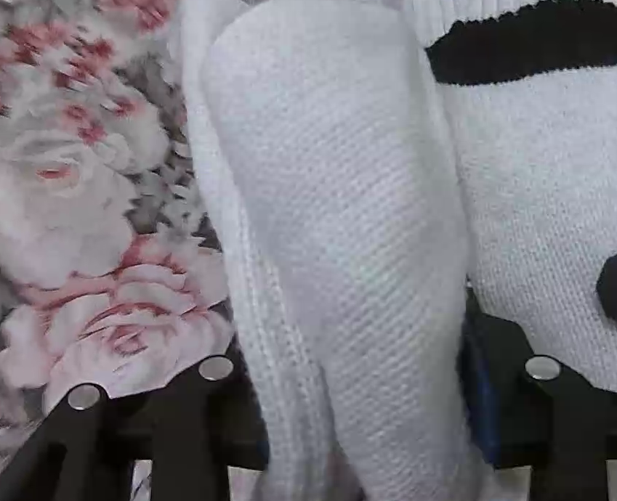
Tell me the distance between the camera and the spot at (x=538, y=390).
Depth: 7.0 cm.
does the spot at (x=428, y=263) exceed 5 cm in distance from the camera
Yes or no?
yes
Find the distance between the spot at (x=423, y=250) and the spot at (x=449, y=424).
Roughly 3.6 cm in a straight line.
